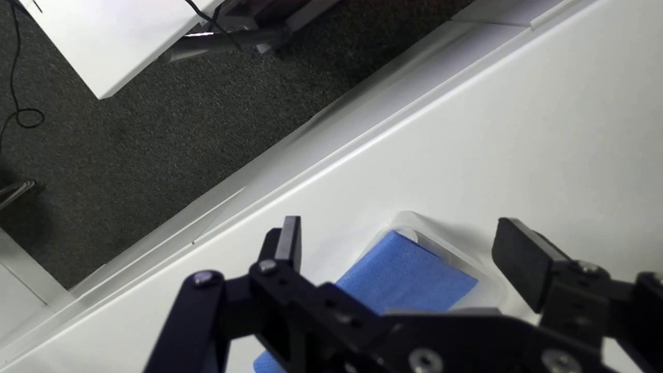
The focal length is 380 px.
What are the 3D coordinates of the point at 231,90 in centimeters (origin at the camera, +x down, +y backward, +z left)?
(-32.6, -126.9, 34.2)

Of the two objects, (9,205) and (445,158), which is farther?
(9,205)

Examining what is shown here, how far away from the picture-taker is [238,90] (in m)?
1.26

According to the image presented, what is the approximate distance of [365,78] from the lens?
3.838 feet

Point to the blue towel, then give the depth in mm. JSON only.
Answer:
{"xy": [406, 280], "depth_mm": 320}

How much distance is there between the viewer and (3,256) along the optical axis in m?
1.67

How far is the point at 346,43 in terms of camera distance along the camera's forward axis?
113.7 cm

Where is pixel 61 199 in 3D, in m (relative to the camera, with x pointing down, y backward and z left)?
(0.051, -1.627, 1.167)

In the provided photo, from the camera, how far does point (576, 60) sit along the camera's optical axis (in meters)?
0.29

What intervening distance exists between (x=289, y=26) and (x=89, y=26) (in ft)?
2.18

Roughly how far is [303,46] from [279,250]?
3.707 feet

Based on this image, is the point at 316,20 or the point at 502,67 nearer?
the point at 502,67

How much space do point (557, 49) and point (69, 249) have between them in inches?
81.05

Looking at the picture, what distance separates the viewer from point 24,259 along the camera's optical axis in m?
1.74

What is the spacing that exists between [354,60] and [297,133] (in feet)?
1.14

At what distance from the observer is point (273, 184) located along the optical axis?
46.0cm

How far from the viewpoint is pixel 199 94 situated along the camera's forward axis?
4.255ft

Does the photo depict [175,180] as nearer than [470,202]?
No
